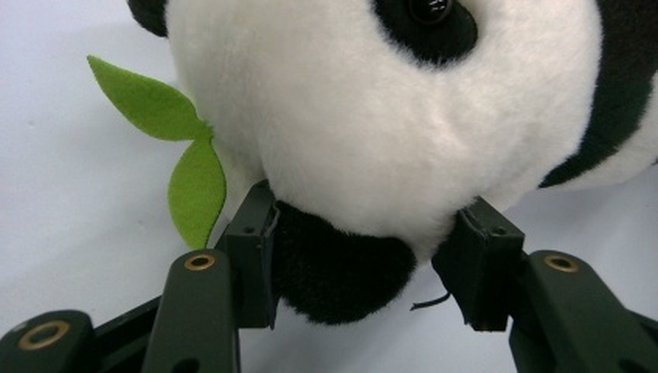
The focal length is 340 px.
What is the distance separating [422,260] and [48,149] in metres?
0.143

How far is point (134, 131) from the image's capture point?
0.144 metres

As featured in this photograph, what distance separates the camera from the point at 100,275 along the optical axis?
0.116 m

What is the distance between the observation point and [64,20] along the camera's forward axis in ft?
0.509

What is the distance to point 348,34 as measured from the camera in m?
0.089

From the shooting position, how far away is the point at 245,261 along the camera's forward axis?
0.242 ft

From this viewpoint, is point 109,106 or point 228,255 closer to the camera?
point 228,255

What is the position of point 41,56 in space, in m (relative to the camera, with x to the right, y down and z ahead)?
(-0.125, -0.056, 0.145)

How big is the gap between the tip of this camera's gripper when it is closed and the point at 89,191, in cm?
10.2

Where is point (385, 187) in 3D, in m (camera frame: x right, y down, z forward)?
(0.013, 0.000, 0.080)

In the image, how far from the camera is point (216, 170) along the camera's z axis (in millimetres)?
112

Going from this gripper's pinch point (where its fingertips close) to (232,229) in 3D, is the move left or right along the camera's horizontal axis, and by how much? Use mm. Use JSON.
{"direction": "left", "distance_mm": 31}

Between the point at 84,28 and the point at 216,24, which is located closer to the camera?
the point at 216,24

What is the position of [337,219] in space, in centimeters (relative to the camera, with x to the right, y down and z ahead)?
(0.2, 0.8, 8.6)

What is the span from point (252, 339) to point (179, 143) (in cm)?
8.8

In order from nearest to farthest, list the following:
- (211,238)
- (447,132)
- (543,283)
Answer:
(543,283)
(447,132)
(211,238)

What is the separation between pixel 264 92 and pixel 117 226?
0.087 meters

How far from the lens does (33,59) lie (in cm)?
14.3

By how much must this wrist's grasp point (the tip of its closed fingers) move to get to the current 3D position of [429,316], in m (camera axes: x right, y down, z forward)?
(0.035, 0.050, 0.036)

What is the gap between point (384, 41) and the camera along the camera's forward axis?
0.340 feet

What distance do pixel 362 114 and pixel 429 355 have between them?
107 millimetres

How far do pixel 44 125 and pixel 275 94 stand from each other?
11.4 centimetres

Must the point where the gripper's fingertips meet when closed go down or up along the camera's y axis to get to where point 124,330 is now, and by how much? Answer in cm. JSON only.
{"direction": "down", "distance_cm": 2.0}

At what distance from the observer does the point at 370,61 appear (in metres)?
0.101

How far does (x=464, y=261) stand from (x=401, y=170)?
2.7 centimetres

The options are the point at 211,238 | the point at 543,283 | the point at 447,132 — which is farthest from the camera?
the point at 211,238

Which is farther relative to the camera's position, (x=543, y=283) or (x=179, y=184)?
(x=179, y=184)
